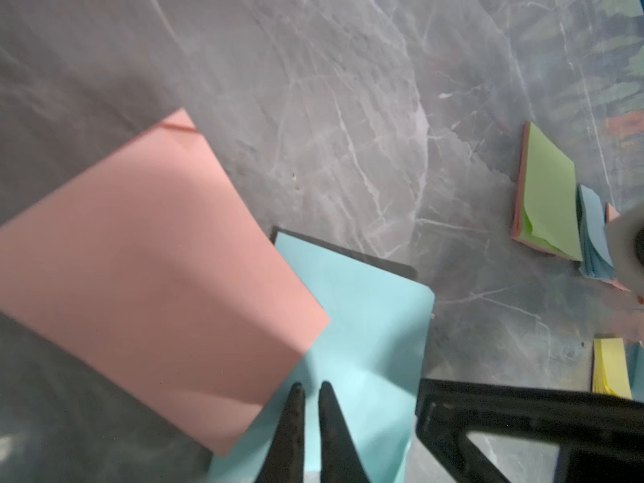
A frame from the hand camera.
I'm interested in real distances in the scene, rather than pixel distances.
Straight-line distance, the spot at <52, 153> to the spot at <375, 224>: 4.1 in.
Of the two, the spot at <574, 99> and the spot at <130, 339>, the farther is the spot at <574, 99>.
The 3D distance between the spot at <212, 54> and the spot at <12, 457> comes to 4.3 in.
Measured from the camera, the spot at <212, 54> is 3.2 in away.
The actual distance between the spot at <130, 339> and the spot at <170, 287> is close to 0.6 in.
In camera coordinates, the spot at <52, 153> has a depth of 2.5 in.
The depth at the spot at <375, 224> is 4.6 in.
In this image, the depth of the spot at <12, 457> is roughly 2.4 in.
